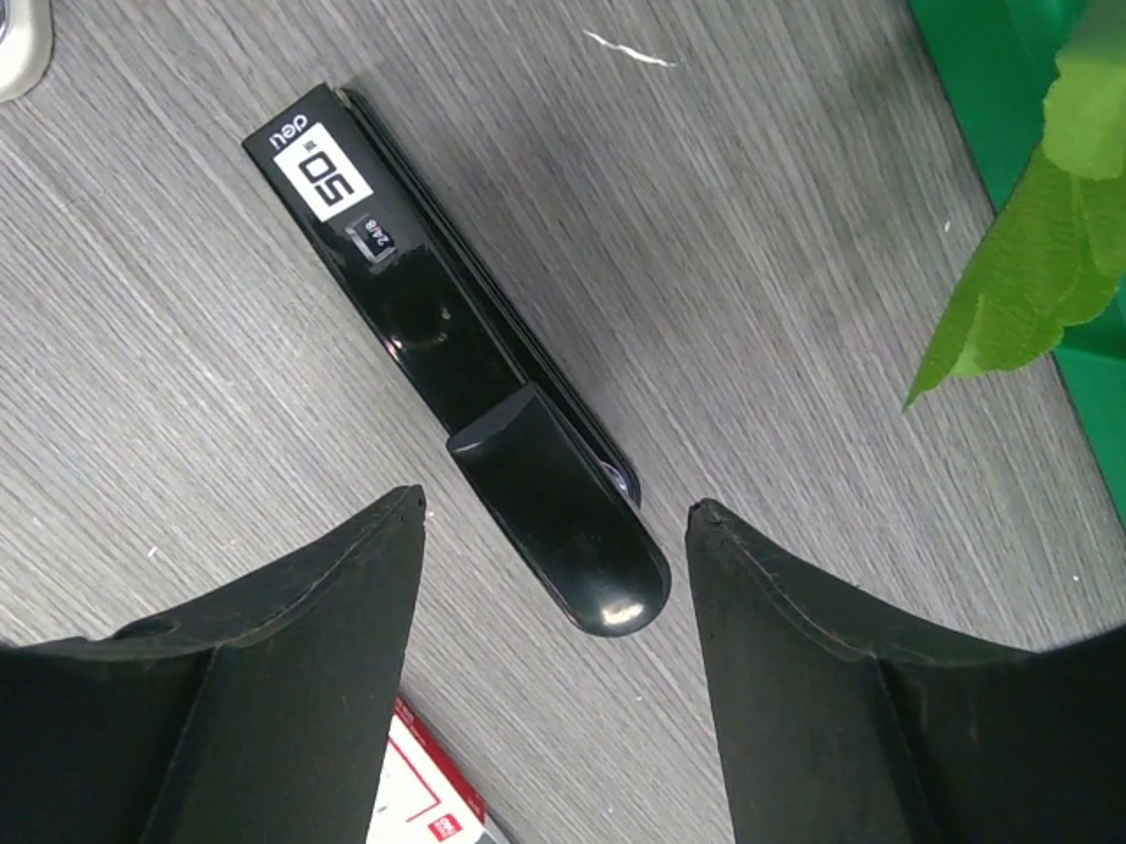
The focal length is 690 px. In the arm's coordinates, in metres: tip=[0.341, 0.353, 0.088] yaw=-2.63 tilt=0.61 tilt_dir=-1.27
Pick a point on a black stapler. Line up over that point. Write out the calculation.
Black stapler: at (477, 422)
Going straight down, the gripper lands at: (549, 496)
Error right in the image ≈ -0.016 m
Error up in the image ≈ 0.015 m
Image right, in the arm's axes = (cos(yaw), sin(yaw)) = (cos(-2.63), sin(-2.63)) = (-0.872, -0.490)
Image up, in the arm's axes = (-sin(yaw), cos(yaw)) = (0.490, -0.872)
Move = error right * image right + error up * image up = -0.016 * (-0.872, -0.490) + 0.015 * (0.490, -0.872) = (0.021, -0.005) m
Target = tip + move = (0.341, 0.353) + (0.021, -0.005) = (0.362, 0.348) m
Distance to move = sqrt(0.021^2 + (-0.005)^2) = 0.022 m
Lined up before the move (within 0.02 m)? 0.022 >= 0.02, so no
